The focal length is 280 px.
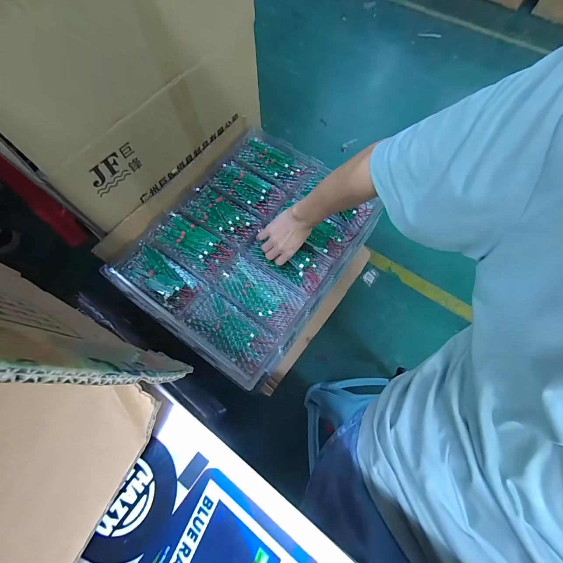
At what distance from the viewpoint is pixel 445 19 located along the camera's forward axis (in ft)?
5.33

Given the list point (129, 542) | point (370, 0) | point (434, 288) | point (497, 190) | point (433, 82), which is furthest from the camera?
point (370, 0)

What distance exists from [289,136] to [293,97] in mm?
285

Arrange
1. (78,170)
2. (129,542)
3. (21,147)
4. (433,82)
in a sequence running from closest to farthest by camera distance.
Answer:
(129,542), (21,147), (78,170), (433,82)

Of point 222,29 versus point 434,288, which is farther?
point 434,288

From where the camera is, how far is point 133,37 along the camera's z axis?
0.44 metres

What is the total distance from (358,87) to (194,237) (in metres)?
1.39

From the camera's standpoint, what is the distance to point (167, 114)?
1.881 feet

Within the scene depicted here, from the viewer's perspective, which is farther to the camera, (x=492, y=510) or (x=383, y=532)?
(x=383, y=532)

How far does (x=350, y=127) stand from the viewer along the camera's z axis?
1.39m

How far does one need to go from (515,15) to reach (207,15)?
6.794 ft

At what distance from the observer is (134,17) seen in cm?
42.7

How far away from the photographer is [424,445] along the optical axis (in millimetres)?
336

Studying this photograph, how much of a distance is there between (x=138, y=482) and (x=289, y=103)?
153.7 centimetres

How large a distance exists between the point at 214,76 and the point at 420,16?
71.18 inches

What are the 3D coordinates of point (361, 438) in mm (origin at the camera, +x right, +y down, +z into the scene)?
(113, 221, 396)

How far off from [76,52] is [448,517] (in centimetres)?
75.8

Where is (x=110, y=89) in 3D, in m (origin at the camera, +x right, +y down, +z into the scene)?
(-0.281, -0.315, 0.465)

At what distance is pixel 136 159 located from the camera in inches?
22.40

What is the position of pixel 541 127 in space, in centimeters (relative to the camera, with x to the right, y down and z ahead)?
(16.7, -9.9, 18.2)

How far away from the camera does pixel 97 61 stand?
0.43m

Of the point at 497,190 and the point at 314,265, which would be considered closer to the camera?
the point at 497,190

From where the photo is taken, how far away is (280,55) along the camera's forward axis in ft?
4.74
